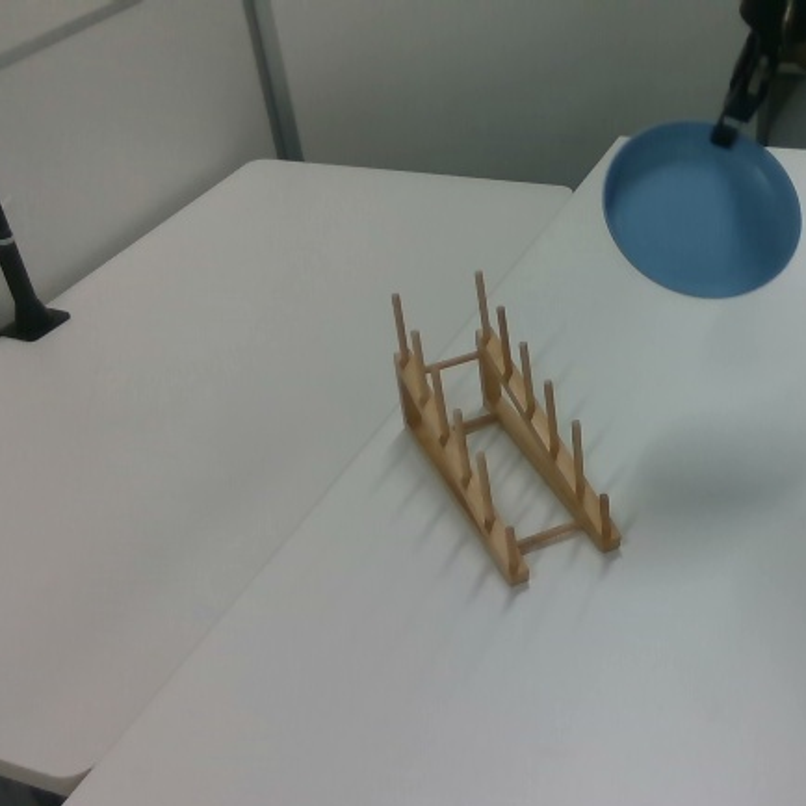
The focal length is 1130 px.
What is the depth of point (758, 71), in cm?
102.7
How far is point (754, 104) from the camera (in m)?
1.043
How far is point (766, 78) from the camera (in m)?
1.051
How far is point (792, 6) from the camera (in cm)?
98.9
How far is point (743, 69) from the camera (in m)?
1.058
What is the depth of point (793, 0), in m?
0.993
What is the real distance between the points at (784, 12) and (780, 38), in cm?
2.4
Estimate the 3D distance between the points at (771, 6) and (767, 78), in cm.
7.8
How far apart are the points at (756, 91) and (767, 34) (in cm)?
5.0
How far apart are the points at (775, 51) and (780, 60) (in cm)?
2.8
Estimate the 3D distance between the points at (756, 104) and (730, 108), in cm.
3.2
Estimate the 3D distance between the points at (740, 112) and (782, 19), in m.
0.099
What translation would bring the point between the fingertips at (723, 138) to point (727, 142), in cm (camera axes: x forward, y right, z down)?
-1.3, 0.2, 0.7
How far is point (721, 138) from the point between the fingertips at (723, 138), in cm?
1.7
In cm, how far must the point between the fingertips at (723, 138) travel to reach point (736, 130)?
2.1
